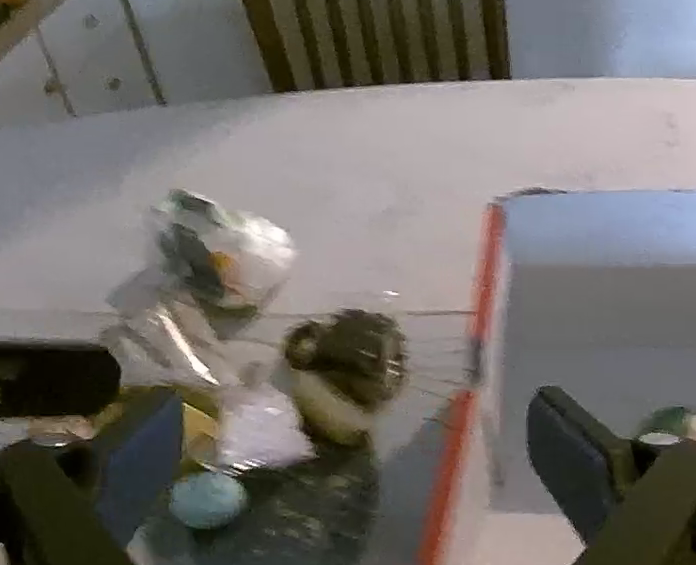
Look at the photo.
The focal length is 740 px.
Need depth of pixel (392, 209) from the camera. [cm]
55.9 centimeters.
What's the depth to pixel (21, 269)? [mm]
Roughly 610 millimeters from the viewpoint.
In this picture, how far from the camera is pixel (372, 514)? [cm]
The depth is 37.6 centimeters.
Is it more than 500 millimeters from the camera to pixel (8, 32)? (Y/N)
Y
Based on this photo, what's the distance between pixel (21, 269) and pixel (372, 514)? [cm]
They're about 40.0 centimeters apart.
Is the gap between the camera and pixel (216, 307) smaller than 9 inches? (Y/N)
N
